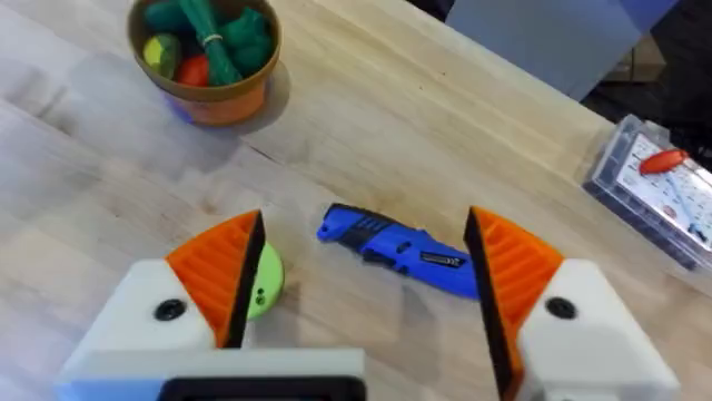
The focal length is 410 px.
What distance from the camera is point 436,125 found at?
526 mm

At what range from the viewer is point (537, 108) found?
0.571 meters

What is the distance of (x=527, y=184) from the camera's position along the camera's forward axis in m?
0.525

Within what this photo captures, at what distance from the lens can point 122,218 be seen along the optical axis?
1.344ft

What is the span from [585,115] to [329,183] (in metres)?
0.391

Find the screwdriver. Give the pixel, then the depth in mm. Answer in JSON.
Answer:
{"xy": [397, 250], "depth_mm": 420}

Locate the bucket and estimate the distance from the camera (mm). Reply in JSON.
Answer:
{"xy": [205, 56], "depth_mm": 410}

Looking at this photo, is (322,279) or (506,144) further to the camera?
(506,144)

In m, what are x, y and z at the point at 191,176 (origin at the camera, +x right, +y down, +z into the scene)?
(-0.182, -0.019, 0.438)

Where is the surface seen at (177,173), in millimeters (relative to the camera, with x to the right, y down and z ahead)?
(-197, -23, 436)

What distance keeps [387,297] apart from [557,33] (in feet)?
4.417

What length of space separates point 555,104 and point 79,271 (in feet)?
2.015

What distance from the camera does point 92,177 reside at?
0.416 m

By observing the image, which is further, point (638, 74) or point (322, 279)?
point (638, 74)

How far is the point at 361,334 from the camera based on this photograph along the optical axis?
42.3 centimetres

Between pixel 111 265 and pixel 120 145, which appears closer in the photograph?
pixel 111 265

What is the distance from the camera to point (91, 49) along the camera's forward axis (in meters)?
0.459

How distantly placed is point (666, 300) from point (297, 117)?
51.5 centimetres

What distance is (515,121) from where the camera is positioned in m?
0.555
